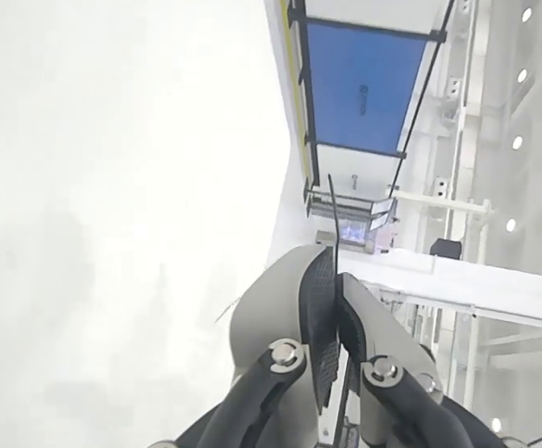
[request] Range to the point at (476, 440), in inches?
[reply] Estimated at 2.6 in.
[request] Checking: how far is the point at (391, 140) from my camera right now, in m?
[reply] The point at (391, 140) sits about 3.432 m away.
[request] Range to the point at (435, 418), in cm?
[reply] Approximately 6.8 cm.
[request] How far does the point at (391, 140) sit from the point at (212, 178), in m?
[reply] About 3.311 m.
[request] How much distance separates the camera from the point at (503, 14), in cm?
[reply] Close to 501.1 cm.
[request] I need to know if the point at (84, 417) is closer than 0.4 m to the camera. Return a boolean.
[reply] true
